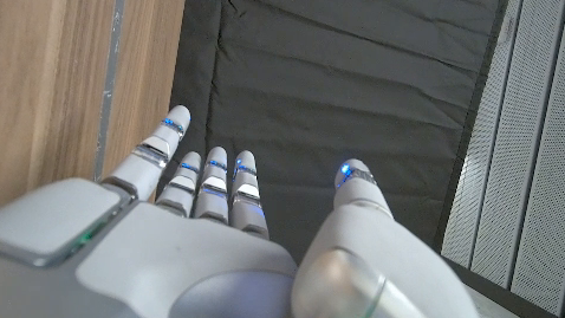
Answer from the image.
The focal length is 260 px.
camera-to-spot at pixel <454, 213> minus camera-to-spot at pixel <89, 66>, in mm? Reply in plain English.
Along the optical axis, the spot at pixel <454, 213> is offset behind the spot at pixel <89, 66> by 1454 mm.

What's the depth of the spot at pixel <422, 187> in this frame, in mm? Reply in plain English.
Measured from the camera, the spot at pixel <422, 187> is 817 mm away.

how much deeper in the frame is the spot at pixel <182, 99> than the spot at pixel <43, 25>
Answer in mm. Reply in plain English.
The difference in camera distance, the spot at pixel <182, 99> minus the spot at pixel <43, 25>, is 424 mm.

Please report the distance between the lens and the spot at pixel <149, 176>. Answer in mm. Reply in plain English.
The spot at pixel <149, 176> is at a depth of 98 mm.

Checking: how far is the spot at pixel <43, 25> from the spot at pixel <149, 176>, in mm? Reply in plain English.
The distance separating the spot at pixel <43, 25> and the spot at pixel <149, 176> is roughly 117 mm.

